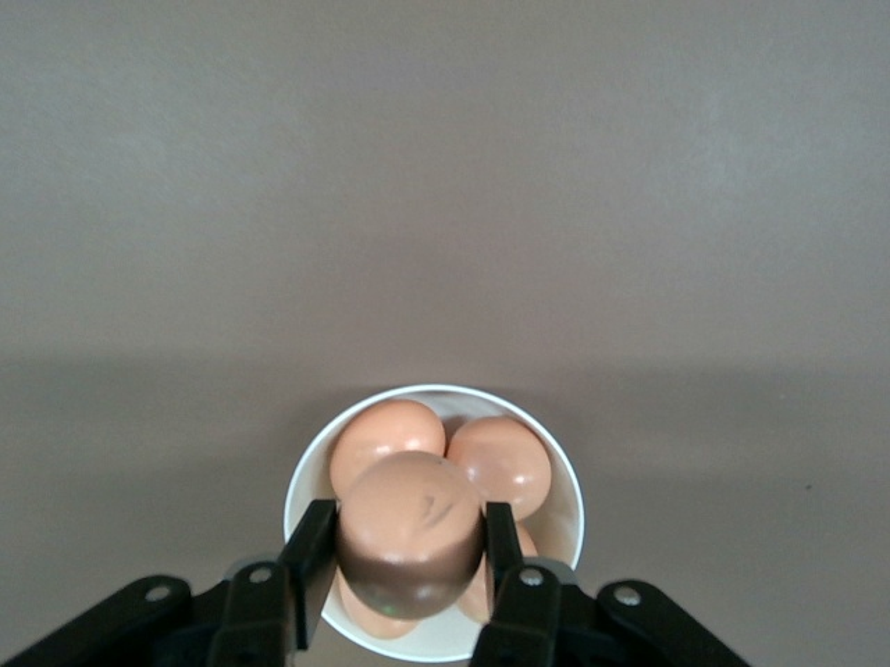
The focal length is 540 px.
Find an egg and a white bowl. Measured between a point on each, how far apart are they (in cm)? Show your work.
Egg: at (391, 427), depth ≈ 21.3 cm
White bowl: at (442, 638), depth ≈ 22.5 cm
Difference across the image ≈ 9.3 cm
Depth difference = 22.5 − 21.3 = 1.2 cm
Distance = √(difference across the image² + depth difference²) = √(9.3² + 1.2²) = 9.4 cm
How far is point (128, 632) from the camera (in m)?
0.097
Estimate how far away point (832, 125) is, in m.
0.237
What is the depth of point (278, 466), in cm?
25.5
